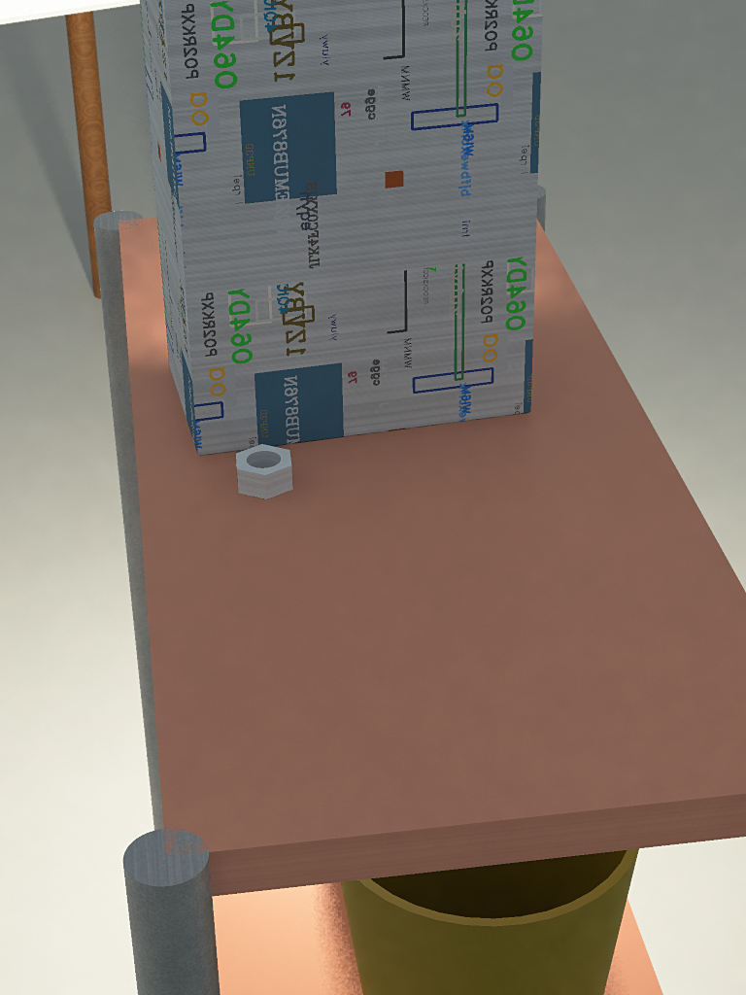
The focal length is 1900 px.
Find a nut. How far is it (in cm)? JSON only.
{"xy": [264, 471], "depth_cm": 55.4}
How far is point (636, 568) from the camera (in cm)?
52.2
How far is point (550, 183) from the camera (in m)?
2.303
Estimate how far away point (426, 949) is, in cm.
52.8
